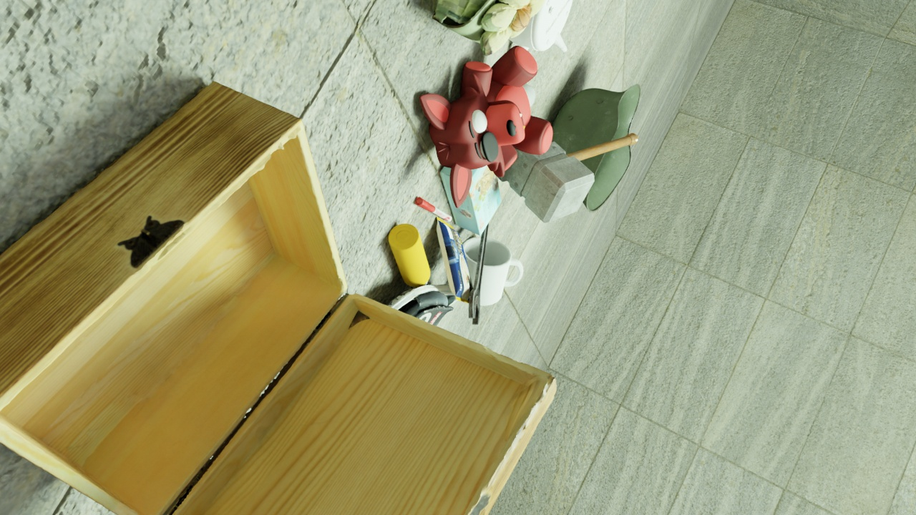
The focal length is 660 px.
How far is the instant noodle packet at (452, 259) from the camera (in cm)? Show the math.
Edge pixels: (445, 221), (463, 300)
Real size ~ 12.9 cm
Size in pixels = sqrt((463 - 445)**2 + (300 - 221)**2) = 81 px
Depth = focal length * real size / size in pixels = 660 * 12.9 / 81 = 105.1 cm
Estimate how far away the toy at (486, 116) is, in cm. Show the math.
Edge pixels: (465, 63), (504, 175)
Real size ~ 16.0 cm
Size in pixels = sqrt((504 - 465)**2 + (175 - 63)**2) = 119 px
Depth = focal length * real size / size in pixels = 660 * 16.0 / 119 = 88.7 cm
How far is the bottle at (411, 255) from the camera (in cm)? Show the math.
Edge pixels: (398, 224), (419, 286)
Real size ~ 9.5 cm
Size in pixels = sqrt((419 - 398)**2 + (286 - 224)**2) = 65 px
Depth = focal length * real size / size in pixels = 660 * 9.5 / 65 = 96.5 cm
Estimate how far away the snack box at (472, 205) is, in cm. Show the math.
Edge pixels: (478, 168), (478, 235)
Real size ~ 10.5 cm
Size in pixels = 235 - 168 = 67 px
Depth = focal length * real size / size in pixels = 660 * 10.5 / 67 = 103.4 cm
